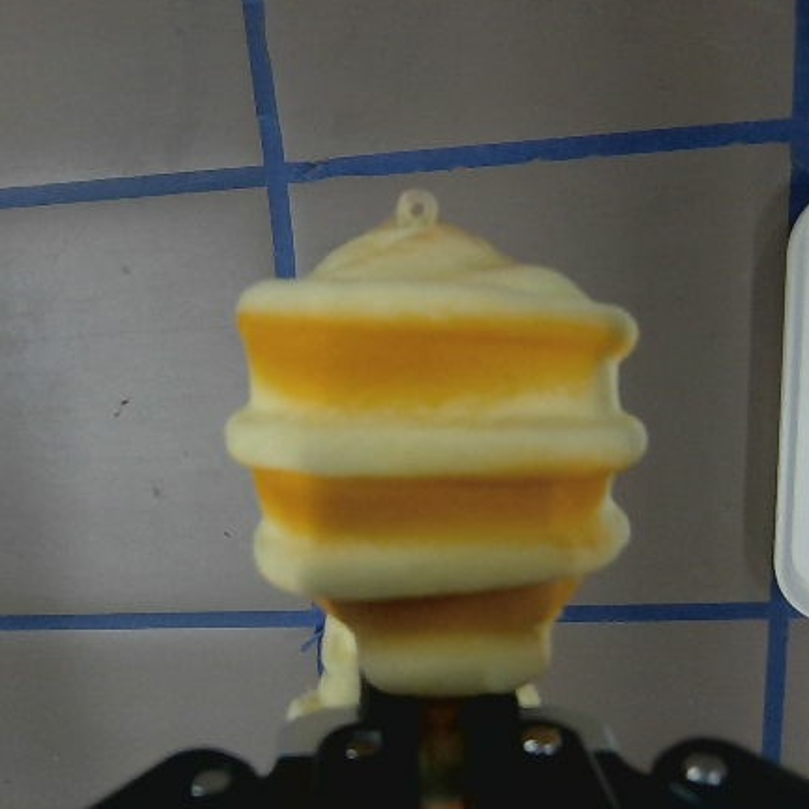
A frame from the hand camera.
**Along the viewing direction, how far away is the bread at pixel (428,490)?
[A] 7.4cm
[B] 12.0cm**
B

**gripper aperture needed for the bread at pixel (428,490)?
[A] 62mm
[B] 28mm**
A

